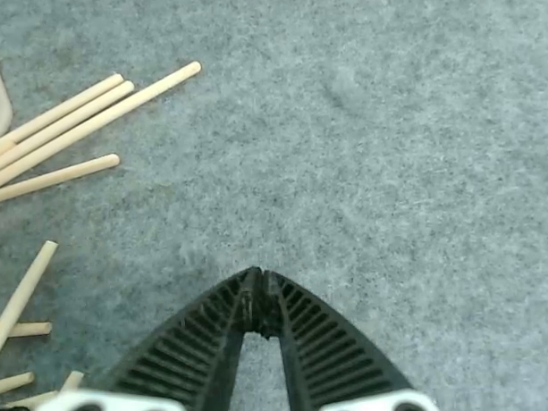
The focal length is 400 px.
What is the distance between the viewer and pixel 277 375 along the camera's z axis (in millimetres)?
150

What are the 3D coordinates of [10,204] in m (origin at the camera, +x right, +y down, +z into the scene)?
(-0.120, -0.001, 0.188)

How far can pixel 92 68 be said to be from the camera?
0.708 feet

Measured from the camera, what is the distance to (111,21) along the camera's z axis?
229mm

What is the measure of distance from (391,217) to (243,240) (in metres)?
0.06

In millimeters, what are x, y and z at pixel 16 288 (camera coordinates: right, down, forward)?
(-107, 34, 172)

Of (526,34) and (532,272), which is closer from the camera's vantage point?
(532,272)

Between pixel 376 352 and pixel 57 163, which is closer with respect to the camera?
pixel 376 352

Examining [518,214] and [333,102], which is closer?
[518,214]

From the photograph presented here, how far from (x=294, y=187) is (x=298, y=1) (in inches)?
4.55

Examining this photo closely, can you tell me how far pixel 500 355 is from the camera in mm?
146

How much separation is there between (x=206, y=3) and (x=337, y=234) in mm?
155

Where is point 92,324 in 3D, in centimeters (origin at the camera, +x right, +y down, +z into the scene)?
(-7.2, 4.7, 16.3)

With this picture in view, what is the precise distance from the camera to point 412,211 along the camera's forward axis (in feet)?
0.56

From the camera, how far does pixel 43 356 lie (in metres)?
0.16

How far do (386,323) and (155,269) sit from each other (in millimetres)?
95

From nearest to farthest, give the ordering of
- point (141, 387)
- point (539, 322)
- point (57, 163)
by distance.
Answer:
point (141, 387) → point (539, 322) → point (57, 163)

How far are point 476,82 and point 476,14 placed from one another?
0.05 metres

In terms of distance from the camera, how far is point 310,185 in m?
0.18

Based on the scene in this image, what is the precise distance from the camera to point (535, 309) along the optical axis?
0.15 meters

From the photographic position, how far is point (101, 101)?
201 millimetres

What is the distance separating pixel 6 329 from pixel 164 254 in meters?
0.07

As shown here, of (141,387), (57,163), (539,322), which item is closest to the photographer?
(141,387)
